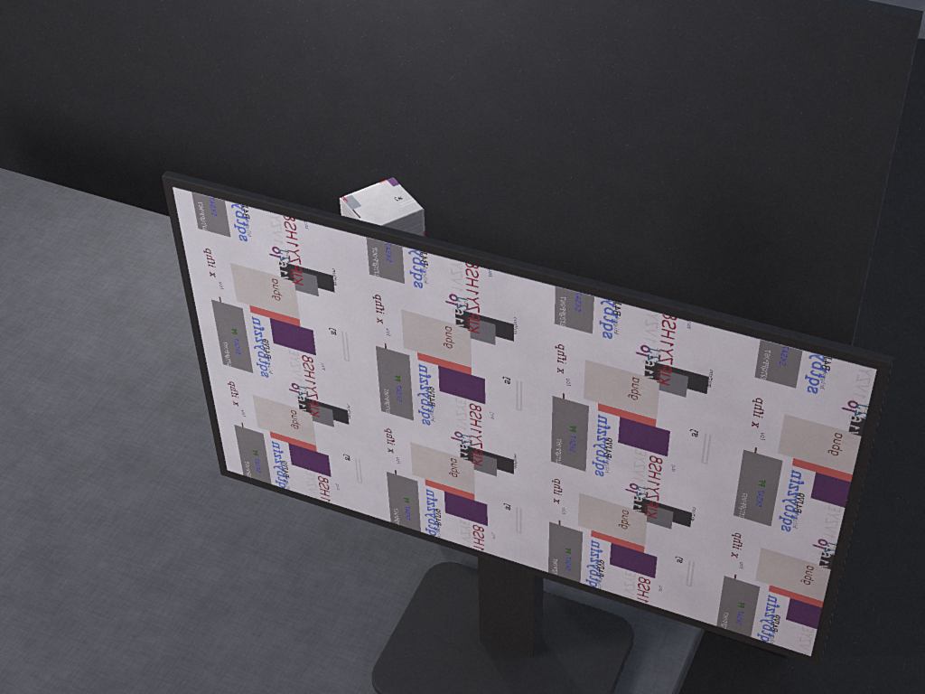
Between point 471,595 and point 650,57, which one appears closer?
point 471,595

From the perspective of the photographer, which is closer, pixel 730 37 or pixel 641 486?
pixel 641 486

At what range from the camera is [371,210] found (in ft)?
5.505

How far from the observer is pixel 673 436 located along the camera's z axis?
117.3 cm

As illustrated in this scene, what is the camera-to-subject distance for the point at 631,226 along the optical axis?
6.933 ft

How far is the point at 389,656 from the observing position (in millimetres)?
1472

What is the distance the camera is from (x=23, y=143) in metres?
2.556

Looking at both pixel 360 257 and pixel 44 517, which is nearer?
pixel 360 257

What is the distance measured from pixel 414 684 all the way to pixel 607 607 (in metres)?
0.211

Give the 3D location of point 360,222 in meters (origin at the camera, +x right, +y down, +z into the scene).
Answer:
(-0.077, -0.094, 1.163)

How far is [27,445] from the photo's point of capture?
5.567 ft

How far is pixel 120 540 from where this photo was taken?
1595 mm

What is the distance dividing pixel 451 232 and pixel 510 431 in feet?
3.454

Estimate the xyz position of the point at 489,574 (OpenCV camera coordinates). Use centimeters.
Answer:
(2.4, 20.8, 140.5)

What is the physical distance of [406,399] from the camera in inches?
50.08

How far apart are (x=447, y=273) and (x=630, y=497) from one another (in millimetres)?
245

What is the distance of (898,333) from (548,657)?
190.5 centimetres

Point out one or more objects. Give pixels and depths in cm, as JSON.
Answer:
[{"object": "monitor", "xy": [527, 439], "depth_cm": 124.3}]
